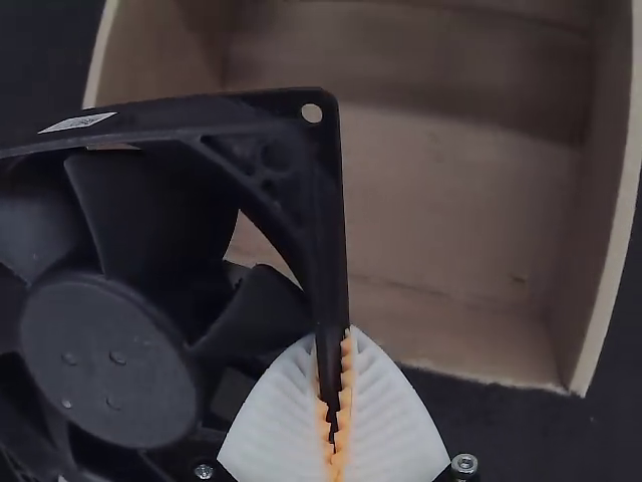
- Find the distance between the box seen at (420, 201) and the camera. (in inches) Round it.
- Roughly 9 in.
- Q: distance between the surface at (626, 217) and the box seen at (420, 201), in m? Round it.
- Straight line: 0.11 m.
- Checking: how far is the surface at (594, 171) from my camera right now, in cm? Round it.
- I'd estimate 17 cm.
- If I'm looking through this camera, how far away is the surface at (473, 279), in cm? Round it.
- Estimated at 23 cm.
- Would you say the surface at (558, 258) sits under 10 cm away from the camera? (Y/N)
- N.
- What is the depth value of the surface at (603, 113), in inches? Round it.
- Somewhere near 6 in.
